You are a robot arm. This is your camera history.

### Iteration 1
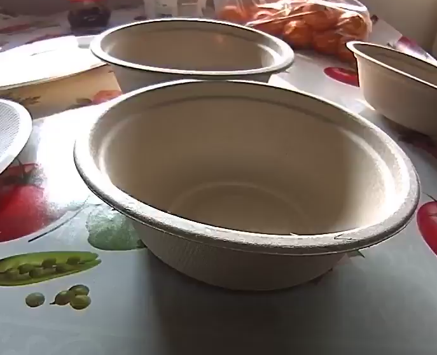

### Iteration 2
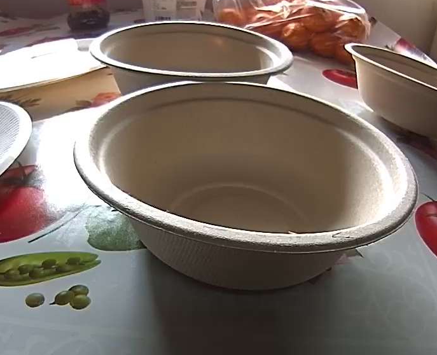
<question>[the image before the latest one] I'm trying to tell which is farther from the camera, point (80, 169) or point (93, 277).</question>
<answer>point (93, 277)</answer>
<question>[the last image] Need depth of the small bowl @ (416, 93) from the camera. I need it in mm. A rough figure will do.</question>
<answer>246</answer>
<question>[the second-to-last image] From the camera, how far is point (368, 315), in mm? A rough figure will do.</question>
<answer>138</answer>
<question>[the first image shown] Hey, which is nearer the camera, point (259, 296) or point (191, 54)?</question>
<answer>point (259, 296)</answer>
